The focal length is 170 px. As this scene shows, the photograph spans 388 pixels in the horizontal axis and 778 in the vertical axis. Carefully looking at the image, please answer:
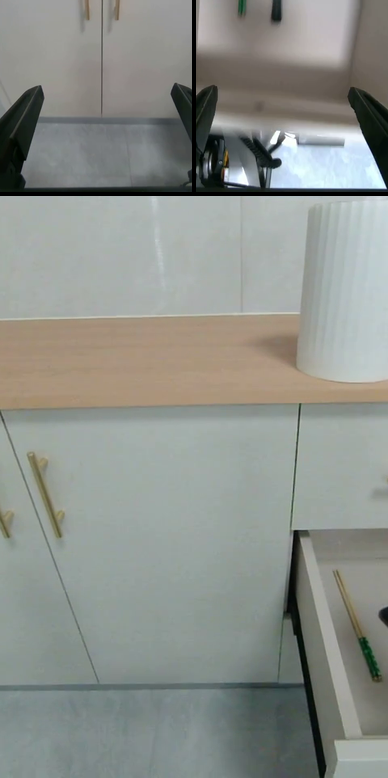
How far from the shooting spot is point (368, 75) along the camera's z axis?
13.32 inches

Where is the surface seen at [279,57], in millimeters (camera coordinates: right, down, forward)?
(-29, -85, 381)

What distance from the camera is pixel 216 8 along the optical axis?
0.34 meters

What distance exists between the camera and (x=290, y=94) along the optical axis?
388mm

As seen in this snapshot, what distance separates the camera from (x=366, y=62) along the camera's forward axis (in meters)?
0.35

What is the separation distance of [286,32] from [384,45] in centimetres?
18.8

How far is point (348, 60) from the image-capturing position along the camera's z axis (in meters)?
0.40

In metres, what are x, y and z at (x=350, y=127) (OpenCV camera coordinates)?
(0.073, 0.039, 0.230)

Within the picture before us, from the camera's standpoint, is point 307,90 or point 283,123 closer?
point 283,123

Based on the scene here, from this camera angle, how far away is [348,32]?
396 millimetres

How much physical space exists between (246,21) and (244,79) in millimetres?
121

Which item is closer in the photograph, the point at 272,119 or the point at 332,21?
the point at 272,119

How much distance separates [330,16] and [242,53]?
206 mm

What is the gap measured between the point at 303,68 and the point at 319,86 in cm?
5.4

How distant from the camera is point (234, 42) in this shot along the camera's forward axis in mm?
358

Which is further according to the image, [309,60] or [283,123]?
[309,60]

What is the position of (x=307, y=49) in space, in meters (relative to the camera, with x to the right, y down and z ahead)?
(0.032, -0.103, 0.392)

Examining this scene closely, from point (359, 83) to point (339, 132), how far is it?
168mm

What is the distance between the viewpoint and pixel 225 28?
34.9 centimetres

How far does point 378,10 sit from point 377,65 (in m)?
0.10

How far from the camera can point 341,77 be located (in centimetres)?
40.6
